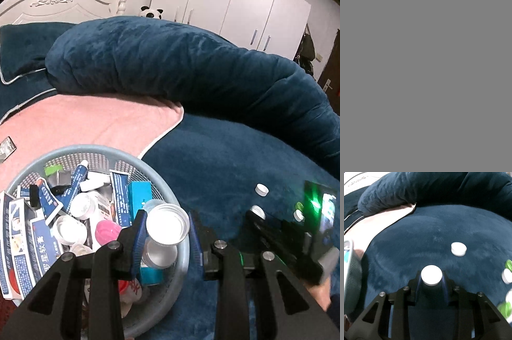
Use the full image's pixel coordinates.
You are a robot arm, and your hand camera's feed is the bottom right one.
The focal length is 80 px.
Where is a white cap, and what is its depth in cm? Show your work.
Pixel: (431, 277)
Opposite edges: (422, 269), (439, 281)
Apparent span = √((439 − 422)² + (281 − 269)²) = 21 px
Physical span ≈ 3.1 cm
Depth = focal length × physical span ÷ apparent span = 80 × 3.1 ÷ 21 = 11.8 cm
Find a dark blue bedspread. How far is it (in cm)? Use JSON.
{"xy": [438, 230], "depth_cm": 21.4}
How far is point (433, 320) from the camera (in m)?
0.091
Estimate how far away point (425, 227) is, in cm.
23.1
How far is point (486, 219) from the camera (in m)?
0.237
